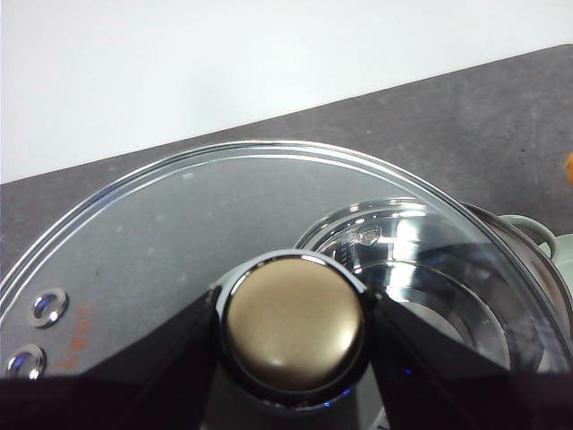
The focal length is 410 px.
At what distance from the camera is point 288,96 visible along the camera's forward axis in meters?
0.823

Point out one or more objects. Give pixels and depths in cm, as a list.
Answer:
- lid (179, 233): 18.3 cm

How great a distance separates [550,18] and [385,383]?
3.445ft

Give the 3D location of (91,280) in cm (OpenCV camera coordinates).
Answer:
(-8.4, 2.7, 17.1)

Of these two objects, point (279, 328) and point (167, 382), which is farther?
point (279, 328)

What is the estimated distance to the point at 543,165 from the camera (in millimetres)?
655

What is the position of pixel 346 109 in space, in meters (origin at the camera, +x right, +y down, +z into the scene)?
(0.111, -0.220, 0.843)

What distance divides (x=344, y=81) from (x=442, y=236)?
2.350 ft

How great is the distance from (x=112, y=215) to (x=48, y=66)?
62.6 centimetres

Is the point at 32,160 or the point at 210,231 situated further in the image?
the point at 32,160

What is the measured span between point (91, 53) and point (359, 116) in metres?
0.491

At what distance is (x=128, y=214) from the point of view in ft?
0.614

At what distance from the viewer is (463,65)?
90.0cm

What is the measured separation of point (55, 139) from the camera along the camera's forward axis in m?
0.747

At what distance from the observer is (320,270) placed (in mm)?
115

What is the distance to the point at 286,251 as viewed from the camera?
11.9cm

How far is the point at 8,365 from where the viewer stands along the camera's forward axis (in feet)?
0.494

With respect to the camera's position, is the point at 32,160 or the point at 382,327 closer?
the point at 382,327
